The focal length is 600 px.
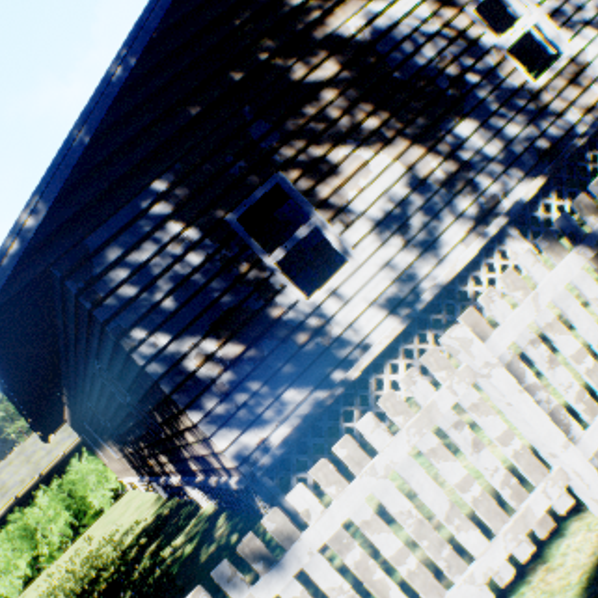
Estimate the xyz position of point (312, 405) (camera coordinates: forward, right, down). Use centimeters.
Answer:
(750, 14, 136)

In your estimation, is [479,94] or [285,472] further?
[479,94]

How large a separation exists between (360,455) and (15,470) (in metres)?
31.0

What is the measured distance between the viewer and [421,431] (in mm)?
3458

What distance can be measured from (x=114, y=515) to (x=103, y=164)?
711 inches

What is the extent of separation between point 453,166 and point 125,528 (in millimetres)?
13430

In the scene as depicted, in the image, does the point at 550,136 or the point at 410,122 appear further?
the point at 550,136

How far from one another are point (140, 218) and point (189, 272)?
2.93 ft

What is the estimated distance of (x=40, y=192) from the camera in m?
6.40

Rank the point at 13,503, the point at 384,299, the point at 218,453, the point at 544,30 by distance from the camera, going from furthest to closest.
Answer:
the point at 13,503, the point at 544,30, the point at 384,299, the point at 218,453

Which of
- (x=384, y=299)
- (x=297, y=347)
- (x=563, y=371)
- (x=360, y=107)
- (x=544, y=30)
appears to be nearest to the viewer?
(x=563, y=371)

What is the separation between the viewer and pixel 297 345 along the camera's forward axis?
7653 mm

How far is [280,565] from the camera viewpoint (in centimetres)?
295

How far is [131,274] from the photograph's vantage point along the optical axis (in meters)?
7.13

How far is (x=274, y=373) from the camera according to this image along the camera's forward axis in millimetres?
7436

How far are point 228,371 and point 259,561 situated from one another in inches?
171

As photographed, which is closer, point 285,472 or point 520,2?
point 285,472

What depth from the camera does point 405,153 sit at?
356 inches

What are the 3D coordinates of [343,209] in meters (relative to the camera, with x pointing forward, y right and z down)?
(8.45, 0.51, -1.11)

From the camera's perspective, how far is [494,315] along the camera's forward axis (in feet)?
12.8

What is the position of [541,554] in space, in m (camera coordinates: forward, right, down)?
(3.78, 1.45, 1.58)

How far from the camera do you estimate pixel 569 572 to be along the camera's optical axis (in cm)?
349

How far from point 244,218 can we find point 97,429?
23.7 feet
